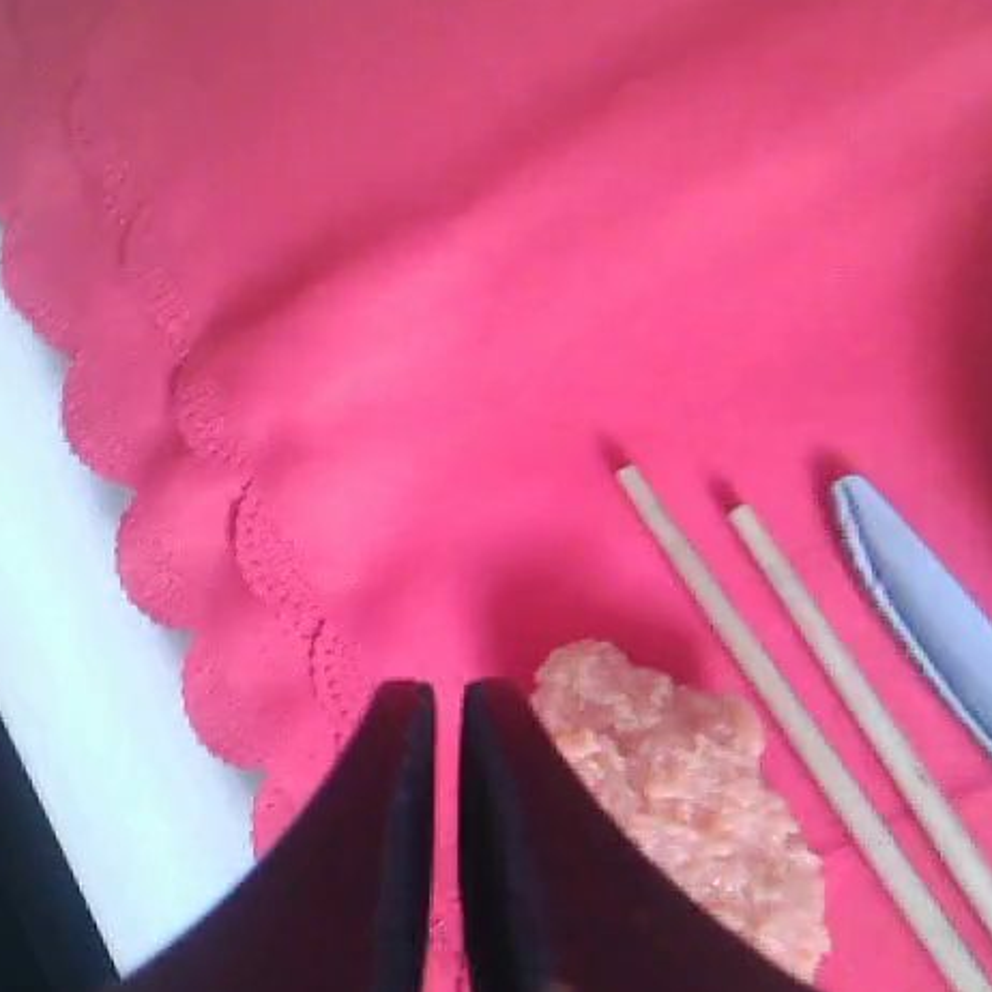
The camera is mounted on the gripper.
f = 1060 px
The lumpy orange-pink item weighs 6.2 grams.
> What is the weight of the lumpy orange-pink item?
It weighs 6.2 grams.
> In which lateral direction, left or right, does the chopsticks located at (769, 673) sit relative to the gripper?
right
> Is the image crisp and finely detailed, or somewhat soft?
The image is somewhat soft and lacks fine detail.
> How much further along its pointing direction must the tool tip go to reach the level of the chopsticks located at (769, 673)?
3.4 inches
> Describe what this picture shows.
Dark gripper fingers reach over a bright pink cloth with scalloped edges, next to a lumpy orange-pink item, two thin pale sticks and part of a light blue-grey object.
